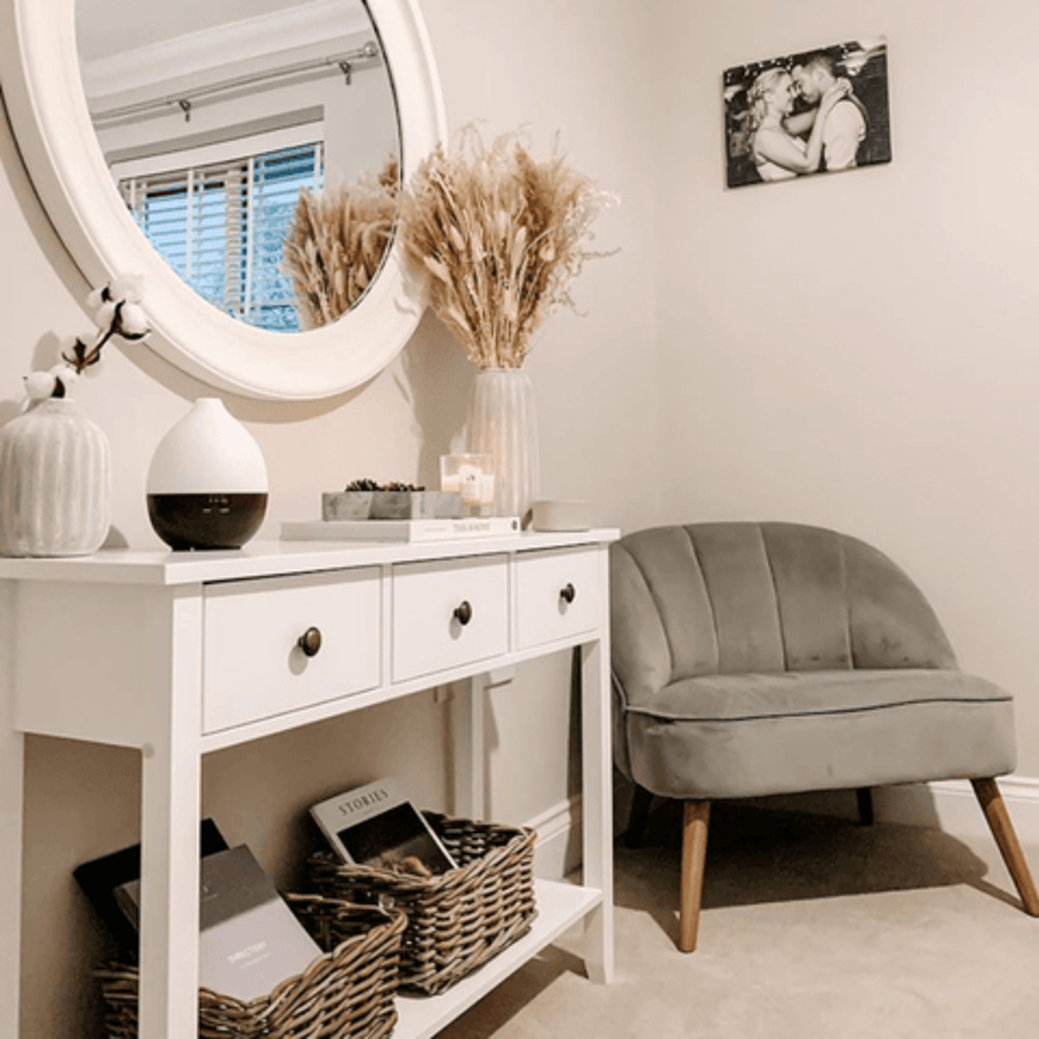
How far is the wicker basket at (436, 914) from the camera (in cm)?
140.3
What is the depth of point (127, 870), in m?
1.150
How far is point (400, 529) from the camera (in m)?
1.296
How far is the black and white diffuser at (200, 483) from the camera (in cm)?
107.9
